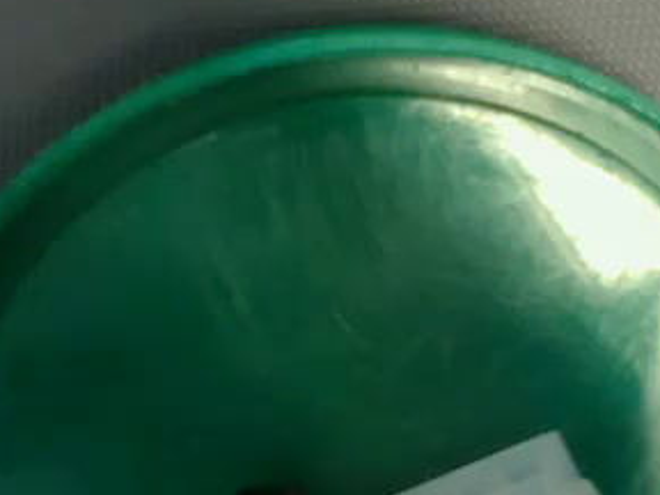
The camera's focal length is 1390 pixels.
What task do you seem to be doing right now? Unclear, perhaps handling something at the green round object
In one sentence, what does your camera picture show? It shows a close-up of a scuffed, glossy green round object with a raised rim on a grey textured surface, with part of a pale object at the bottom.
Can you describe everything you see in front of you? A round, shiny green object with a raised rim, like a lid, tray or shallow dish, fills most of the view, with scuff marks and a bright glare at the upper right. A pale, angular object pokes in at the bottom edge, beside a small dark shape. Behind the green rim is a grey, finely textured surface.
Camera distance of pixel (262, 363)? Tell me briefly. Pixel (262, 363) has a depth from the camera of 12.4 cm.
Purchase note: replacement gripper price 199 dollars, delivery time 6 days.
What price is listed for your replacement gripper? 199 dollars
